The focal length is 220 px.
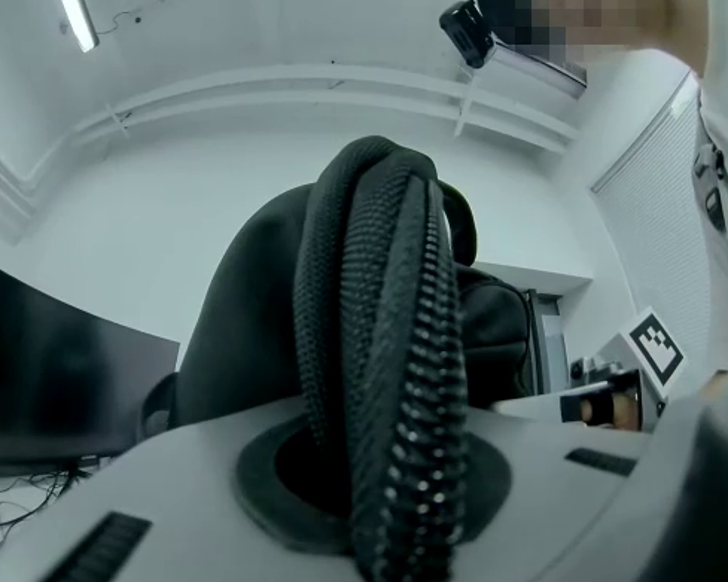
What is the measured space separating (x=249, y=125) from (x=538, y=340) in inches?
100.92

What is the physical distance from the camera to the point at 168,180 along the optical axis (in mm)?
1167

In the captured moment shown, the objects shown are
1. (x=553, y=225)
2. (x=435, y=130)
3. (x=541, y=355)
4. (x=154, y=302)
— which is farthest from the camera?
(x=435, y=130)

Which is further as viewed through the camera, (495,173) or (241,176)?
(495,173)

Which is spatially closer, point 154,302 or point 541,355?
point 154,302

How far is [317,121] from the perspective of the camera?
4.784 ft

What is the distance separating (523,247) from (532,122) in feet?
3.32

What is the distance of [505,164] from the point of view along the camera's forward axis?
4.764ft

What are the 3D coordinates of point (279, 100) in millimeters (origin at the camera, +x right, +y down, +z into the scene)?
(-560, -1264, 1145)

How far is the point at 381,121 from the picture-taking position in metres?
1.51

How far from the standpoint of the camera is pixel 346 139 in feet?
4.55

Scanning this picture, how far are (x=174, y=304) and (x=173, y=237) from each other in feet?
1.39

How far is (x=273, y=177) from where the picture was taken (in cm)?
120.6

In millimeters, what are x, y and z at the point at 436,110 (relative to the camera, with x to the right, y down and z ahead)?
(484, -1164, 1174)

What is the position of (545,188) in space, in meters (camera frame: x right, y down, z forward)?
(1.459, -0.799, 1.412)

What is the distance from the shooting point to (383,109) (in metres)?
1.56

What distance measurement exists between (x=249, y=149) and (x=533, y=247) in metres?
1.98

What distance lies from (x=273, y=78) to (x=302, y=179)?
724 mm

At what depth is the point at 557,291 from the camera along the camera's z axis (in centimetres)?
128.8

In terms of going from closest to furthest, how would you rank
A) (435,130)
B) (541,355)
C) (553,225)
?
1. (541,355)
2. (553,225)
3. (435,130)

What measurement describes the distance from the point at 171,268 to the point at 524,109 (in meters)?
2.35

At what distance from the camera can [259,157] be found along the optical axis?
50.17 inches

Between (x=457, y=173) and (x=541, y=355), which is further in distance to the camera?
(x=457, y=173)
